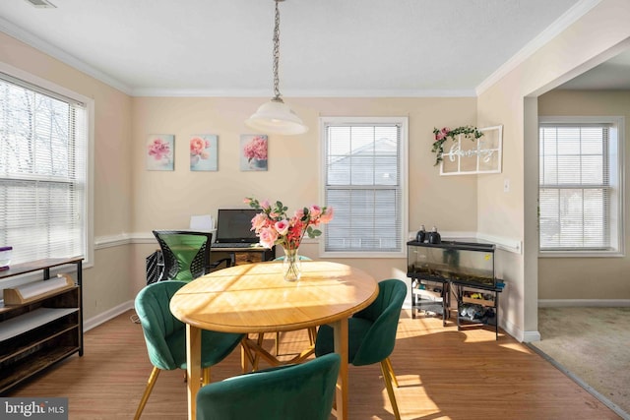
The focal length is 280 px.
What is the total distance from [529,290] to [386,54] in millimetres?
2706

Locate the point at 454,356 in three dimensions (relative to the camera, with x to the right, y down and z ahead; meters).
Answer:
(1.23, 1.30, 2.52)

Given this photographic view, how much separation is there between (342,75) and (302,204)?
62.4 inches

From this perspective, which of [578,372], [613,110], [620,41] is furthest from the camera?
[613,110]

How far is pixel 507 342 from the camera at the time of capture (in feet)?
9.13

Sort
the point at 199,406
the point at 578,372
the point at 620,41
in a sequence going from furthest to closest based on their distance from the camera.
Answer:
the point at 578,372 > the point at 620,41 > the point at 199,406

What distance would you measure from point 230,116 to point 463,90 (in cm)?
298

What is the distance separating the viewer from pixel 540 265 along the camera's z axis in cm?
370

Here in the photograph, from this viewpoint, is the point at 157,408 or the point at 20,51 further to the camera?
the point at 20,51

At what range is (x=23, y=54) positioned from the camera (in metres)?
2.44

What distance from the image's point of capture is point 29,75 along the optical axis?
8.11 ft

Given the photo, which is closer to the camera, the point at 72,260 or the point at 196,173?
the point at 72,260

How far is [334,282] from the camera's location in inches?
74.2

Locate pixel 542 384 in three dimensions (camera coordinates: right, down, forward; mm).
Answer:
(1715, 1311, 2145)

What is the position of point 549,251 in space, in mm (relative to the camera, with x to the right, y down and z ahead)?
(3027, 533, 3674)

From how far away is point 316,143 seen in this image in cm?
366

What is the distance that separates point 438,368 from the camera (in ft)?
7.70

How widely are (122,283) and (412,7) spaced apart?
13.8 ft

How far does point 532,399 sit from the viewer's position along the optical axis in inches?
78.0

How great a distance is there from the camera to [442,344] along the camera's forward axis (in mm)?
2727

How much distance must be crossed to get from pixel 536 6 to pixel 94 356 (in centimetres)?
457

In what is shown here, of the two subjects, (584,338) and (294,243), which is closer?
(294,243)

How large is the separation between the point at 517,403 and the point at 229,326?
6.73 ft
